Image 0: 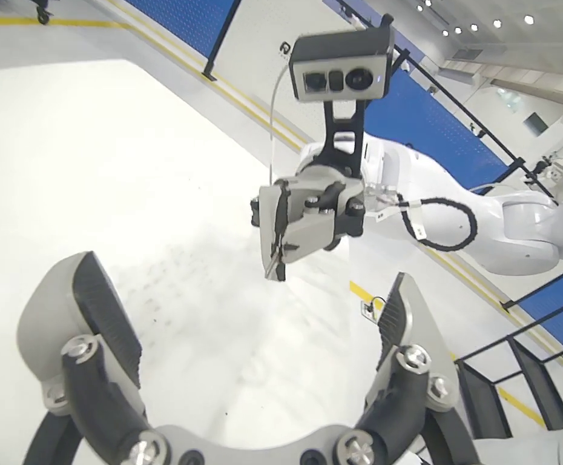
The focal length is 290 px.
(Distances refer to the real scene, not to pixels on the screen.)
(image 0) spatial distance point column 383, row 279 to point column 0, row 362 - 9.2 feet
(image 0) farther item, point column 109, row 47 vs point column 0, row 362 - point column 109, row 47
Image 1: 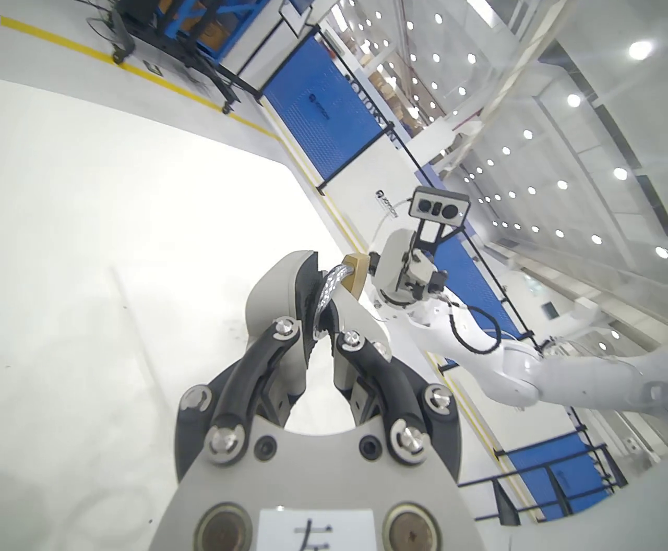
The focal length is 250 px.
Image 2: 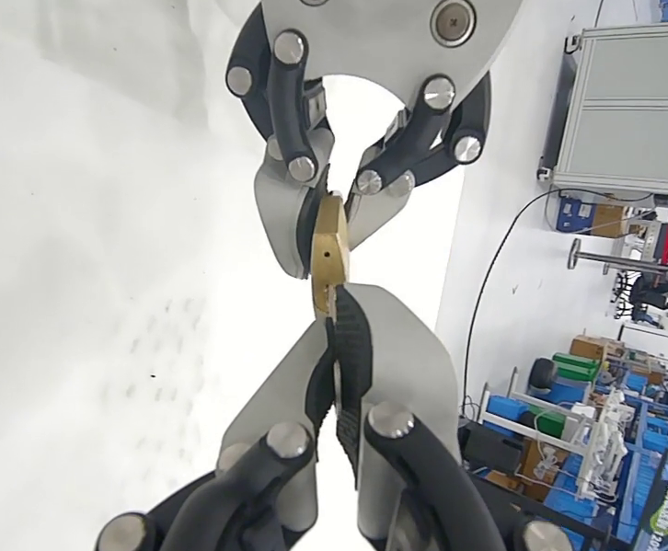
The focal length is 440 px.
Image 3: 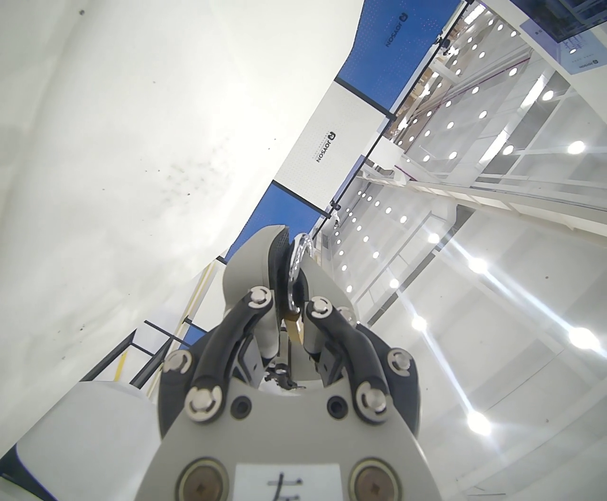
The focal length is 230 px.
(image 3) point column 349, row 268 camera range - 36.6 feet
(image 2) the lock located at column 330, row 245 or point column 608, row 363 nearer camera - the lock located at column 330, row 245
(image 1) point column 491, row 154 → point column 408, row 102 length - 8.3 feet
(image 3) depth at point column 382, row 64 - 8.3 feet
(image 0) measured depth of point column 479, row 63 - 20.8 feet
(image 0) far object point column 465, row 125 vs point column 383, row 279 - point column 465, row 125
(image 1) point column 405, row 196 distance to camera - 10.1 feet
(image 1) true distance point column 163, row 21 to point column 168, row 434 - 8.4 feet
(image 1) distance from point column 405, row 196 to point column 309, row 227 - 9.1 feet
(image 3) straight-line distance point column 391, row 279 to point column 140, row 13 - 34.2 feet
